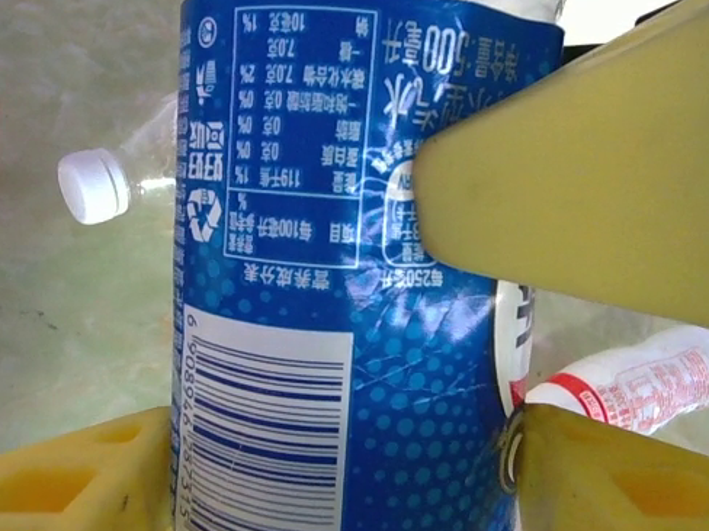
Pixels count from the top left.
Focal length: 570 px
> If the blue-capped bottle near <363, 10> and the small bottle near <683, 370> are sorted by x with reverse=False, which ends up last, the small bottle near <683, 370> or the blue-capped bottle near <363, 10>?
(1) the blue-capped bottle
(2) the small bottle
(2) the small bottle
> Of the small bottle near <683, 370> and the blue-capped bottle near <363, 10>, how many sit further left in the photo than the blue-capped bottle near <363, 10>: one or none?
(1) none
(2) one
(1) none
> Switching sharp focus from the blue-capped bottle near <363, 10> to the small bottle near <683, 370>, should the focus distance move nearer or farther?
(1) nearer
(2) farther
(2) farther
> Suppose a cable pulls the small bottle near <683, 370> and the blue-capped bottle near <363, 10> toward the lens at the same speed. Does the blue-capped bottle near <363, 10> arrive first?
(1) yes
(2) no
(1) yes
